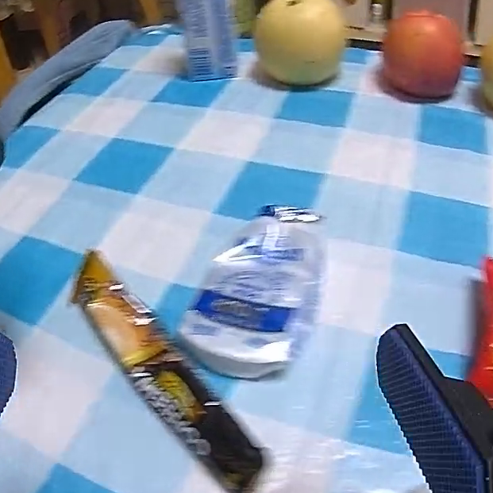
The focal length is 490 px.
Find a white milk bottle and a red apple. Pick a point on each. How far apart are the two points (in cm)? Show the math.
White milk bottle: pixel (203, 1), depth: about 38.2 cm
Red apple: pixel (422, 53), depth: about 33.9 cm
Difference in the image plane: about 17.7 cm
Depth difference = 38.2 - 33.9 = 4.3 cm
Straight-line distance = sqrt(difference in the image plane^2 + depth difference^2) = sqrt(17.7^2 + 4.3^2) = 18.2 cm
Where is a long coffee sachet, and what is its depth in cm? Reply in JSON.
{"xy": [168, 382], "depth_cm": 20.1}
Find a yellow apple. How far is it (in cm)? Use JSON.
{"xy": [298, 38], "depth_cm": 37.0}
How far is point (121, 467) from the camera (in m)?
0.184
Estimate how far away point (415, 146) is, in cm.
32.4
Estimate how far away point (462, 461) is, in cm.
6.6
